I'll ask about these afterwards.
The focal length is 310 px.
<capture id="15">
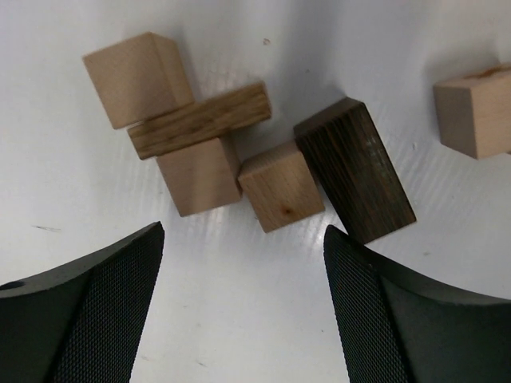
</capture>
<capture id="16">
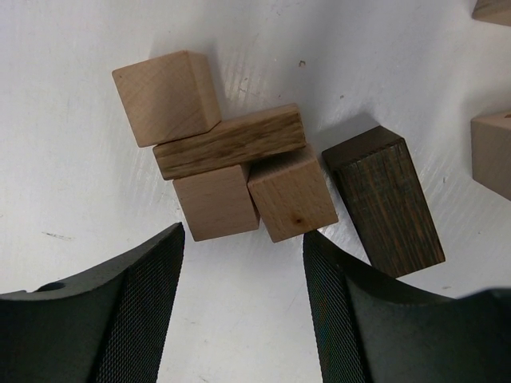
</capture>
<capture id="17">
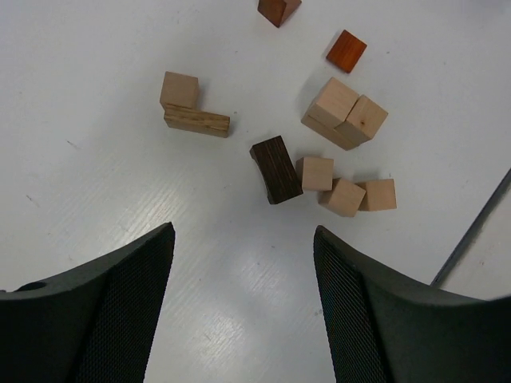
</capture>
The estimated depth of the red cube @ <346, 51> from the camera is 31.9 cm.
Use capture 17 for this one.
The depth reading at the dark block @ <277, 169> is 29.4 cm.
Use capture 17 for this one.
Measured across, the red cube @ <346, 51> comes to 3.1 cm.
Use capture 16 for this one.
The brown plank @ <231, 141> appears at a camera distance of 12.0 cm.
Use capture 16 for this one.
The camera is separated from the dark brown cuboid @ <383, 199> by 12.3 cm.
